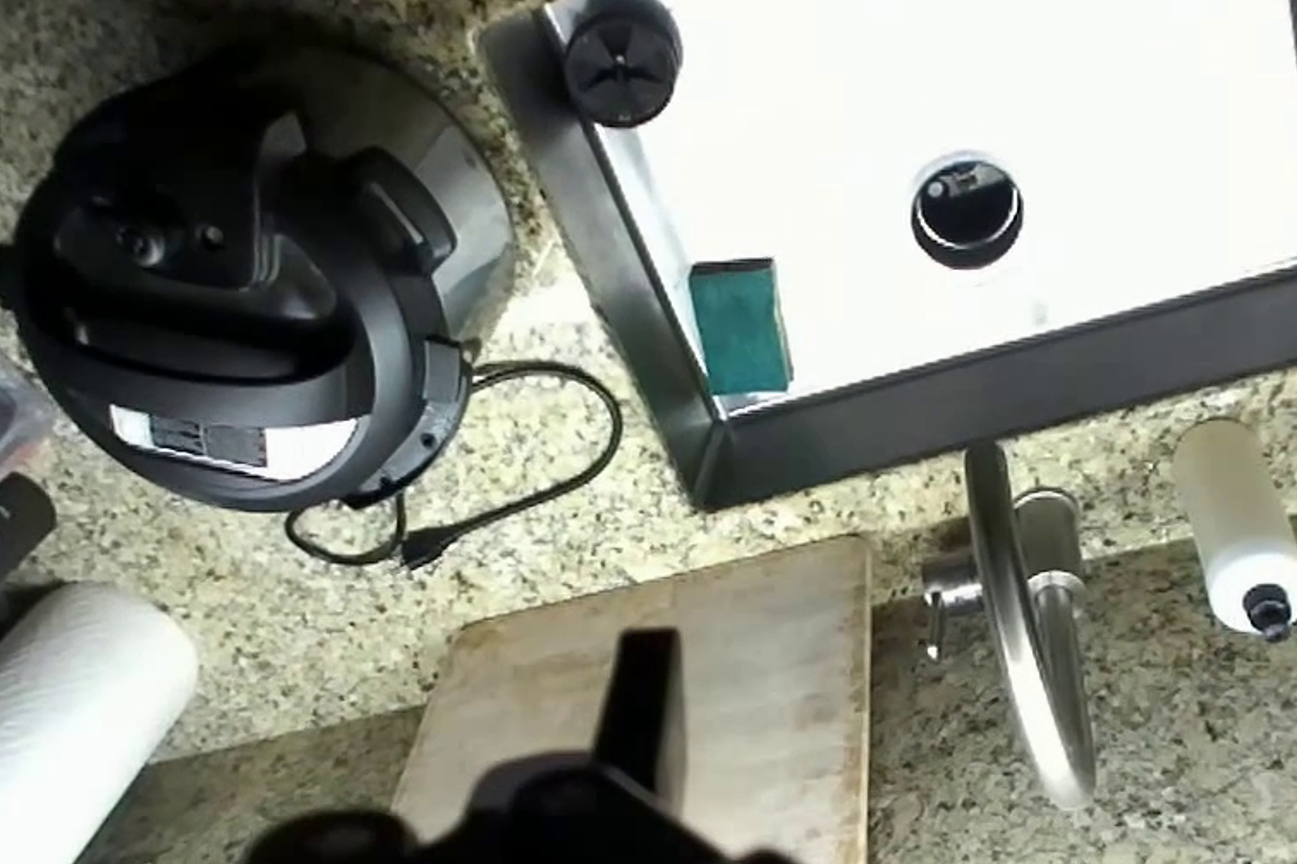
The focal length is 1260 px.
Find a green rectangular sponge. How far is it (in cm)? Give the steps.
Position in the image: (730, 285)
Opposite edges: (728, 262), (751, 392)
Size in pixels = √((751 − 728)² + (392 − 262)²) = 132 px
Real size ≈ 11.6 cm
Distance = focal length × real size / size in pixels = 1260 × 11.6 / 132 = 110.7 cm
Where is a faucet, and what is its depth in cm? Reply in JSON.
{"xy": [1014, 578], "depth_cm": 63.8}
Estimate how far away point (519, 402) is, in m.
0.971
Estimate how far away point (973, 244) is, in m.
1.033
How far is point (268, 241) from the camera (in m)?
0.644
